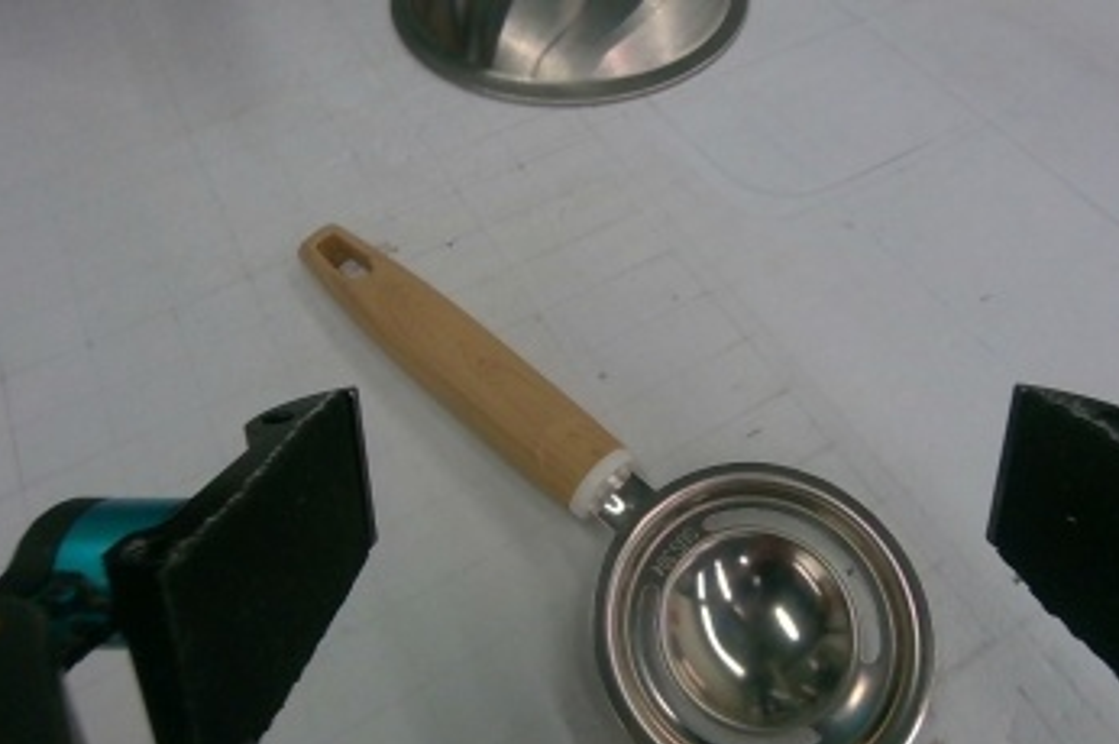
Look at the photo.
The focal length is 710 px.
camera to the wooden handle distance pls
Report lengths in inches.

7.1 inches

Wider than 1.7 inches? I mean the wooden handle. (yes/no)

No

